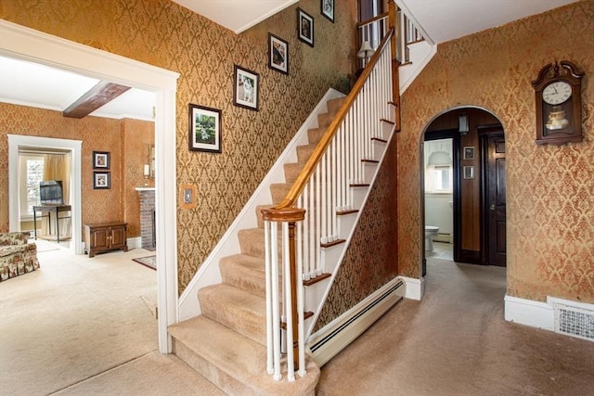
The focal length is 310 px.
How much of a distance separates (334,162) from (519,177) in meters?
1.88

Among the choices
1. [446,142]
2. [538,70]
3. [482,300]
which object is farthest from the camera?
[446,142]

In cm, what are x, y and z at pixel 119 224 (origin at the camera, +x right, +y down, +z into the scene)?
(-336, 51, 577)

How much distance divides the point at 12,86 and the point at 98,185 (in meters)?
2.11

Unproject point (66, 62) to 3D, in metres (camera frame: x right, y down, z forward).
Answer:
(-1.38, -0.81, 1.82)

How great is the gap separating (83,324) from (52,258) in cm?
363

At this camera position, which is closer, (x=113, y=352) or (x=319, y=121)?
(x=113, y=352)

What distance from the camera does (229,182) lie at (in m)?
2.77

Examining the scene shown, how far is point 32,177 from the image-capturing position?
8.61m

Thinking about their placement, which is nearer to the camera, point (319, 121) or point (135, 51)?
point (135, 51)

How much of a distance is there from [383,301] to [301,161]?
1.71 meters

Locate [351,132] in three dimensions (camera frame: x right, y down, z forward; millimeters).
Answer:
(461, -559, 2590)

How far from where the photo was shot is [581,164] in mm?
2584

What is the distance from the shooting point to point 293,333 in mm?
1769

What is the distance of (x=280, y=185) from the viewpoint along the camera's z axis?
3.10 meters

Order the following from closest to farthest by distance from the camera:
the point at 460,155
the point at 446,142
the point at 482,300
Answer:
1. the point at 482,300
2. the point at 460,155
3. the point at 446,142

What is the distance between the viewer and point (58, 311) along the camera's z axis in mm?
3127

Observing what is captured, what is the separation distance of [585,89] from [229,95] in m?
3.03

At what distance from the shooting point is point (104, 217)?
603 cm

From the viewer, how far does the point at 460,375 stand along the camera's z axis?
206 centimetres

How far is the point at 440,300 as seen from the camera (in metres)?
3.44

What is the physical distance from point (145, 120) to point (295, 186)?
5647mm

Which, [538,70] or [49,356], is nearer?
[49,356]
